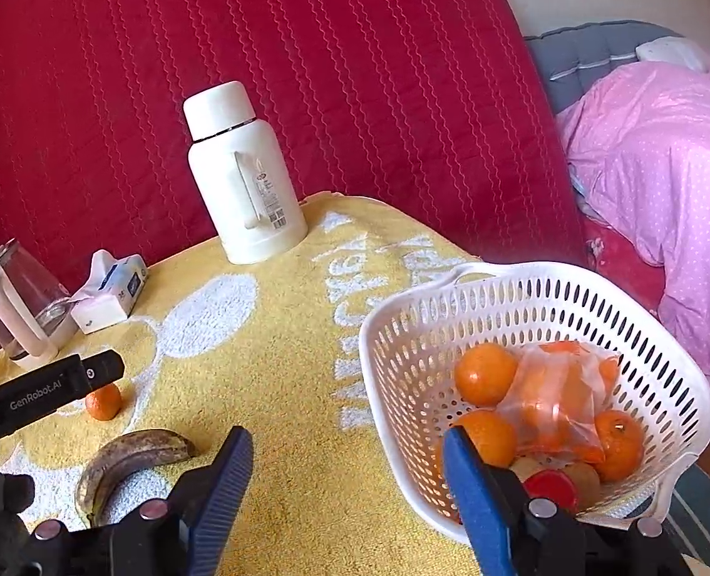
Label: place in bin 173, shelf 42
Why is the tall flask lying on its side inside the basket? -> It isn't; it's standing on the table.
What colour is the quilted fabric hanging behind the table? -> The quilted fabric is deep red.
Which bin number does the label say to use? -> Bin 173
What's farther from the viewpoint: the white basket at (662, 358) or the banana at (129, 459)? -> banana
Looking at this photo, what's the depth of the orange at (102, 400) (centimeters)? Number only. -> 29.3
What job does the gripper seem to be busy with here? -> It seems to be sorting fruit into a container.
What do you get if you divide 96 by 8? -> 12
